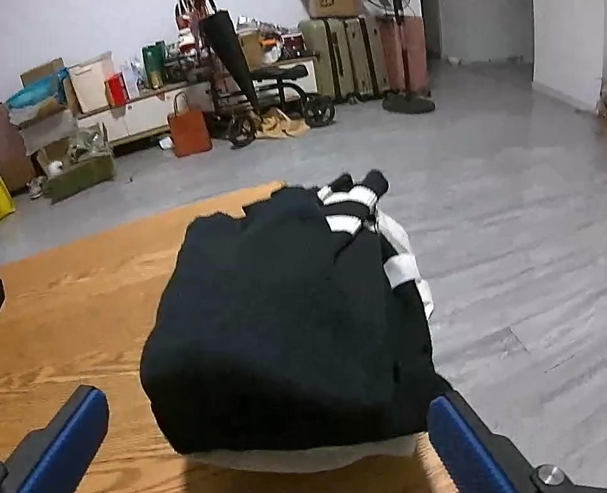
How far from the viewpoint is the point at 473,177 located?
6.063ft

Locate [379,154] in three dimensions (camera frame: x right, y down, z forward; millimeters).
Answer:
(436, -524, 2139)

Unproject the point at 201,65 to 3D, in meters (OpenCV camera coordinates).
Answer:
(-0.646, -1.216, 2.323)

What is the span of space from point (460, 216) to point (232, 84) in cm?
171.2

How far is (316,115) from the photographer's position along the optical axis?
259.9cm

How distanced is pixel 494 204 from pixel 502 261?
16.30 inches

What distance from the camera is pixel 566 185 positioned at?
1.739 meters

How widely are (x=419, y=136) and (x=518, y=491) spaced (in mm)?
2453

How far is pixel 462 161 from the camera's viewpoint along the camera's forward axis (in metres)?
1.999

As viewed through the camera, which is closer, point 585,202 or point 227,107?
point 585,202

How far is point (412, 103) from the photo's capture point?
103.65 inches

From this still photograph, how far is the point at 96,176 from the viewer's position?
2366 mm

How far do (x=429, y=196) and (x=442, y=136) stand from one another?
2.517ft

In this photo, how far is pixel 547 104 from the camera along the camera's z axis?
9.047ft

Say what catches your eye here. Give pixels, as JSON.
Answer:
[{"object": "folded black garment", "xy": [287, 321]}]

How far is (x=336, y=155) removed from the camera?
215.7 cm
